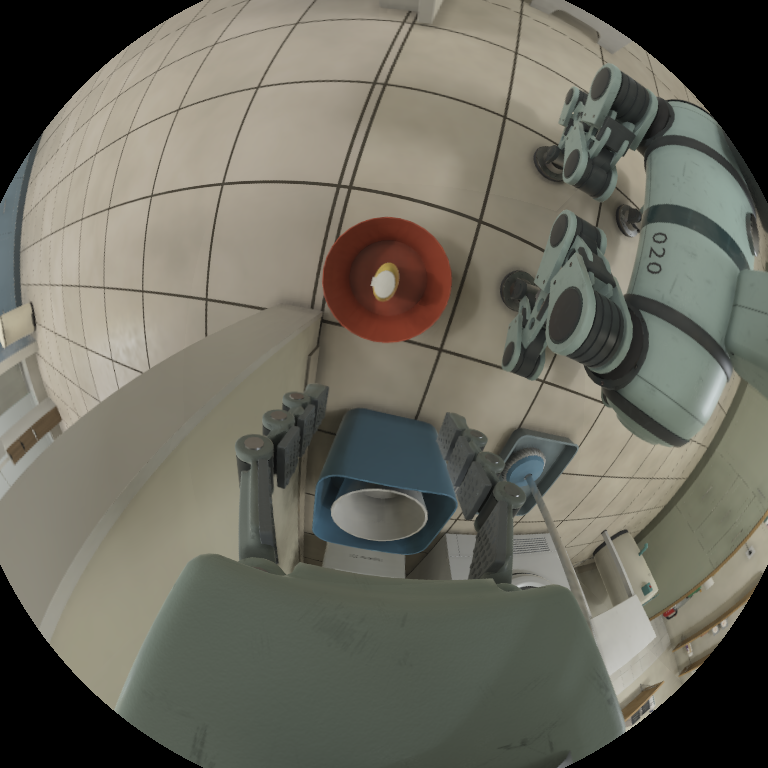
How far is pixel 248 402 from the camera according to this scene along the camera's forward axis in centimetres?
27.8

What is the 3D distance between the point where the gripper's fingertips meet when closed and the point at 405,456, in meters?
0.384

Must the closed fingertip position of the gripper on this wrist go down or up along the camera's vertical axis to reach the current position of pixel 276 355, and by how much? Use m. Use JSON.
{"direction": "up", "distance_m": 0.065}

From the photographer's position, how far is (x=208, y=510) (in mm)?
201

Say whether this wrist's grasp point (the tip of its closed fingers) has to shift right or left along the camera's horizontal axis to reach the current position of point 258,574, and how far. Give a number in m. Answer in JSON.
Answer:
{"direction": "left", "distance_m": 0.022}

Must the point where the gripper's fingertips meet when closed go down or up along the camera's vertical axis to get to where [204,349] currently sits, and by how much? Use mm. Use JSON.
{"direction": "up", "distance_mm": 68}

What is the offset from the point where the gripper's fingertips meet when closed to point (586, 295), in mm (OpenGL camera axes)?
(204, 114, -43)

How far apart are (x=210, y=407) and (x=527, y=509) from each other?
1.016 meters

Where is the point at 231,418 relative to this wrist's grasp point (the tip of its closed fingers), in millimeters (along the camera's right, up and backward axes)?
(-165, -13, -92)

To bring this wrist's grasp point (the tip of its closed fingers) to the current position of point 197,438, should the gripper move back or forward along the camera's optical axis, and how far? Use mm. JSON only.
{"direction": "forward", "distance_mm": 30}

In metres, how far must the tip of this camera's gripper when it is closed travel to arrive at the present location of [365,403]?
0.497

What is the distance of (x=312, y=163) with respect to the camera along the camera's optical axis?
389 millimetres

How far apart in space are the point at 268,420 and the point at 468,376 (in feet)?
1.829

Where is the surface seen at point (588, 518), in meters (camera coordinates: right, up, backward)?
(1.087, -0.715, -0.916)

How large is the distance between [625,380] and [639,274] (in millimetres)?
140

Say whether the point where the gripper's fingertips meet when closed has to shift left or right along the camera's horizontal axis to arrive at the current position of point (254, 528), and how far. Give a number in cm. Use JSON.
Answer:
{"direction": "left", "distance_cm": 3.4}

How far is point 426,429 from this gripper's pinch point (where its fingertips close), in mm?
494

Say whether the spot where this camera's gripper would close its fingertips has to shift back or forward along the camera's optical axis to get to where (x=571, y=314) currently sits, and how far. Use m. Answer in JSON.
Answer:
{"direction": "forward", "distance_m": 0.065}

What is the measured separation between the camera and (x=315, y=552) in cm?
104.8

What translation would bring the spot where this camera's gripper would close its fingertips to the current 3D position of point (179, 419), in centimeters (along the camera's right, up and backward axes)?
(-16.3, -0.4, -0.9)
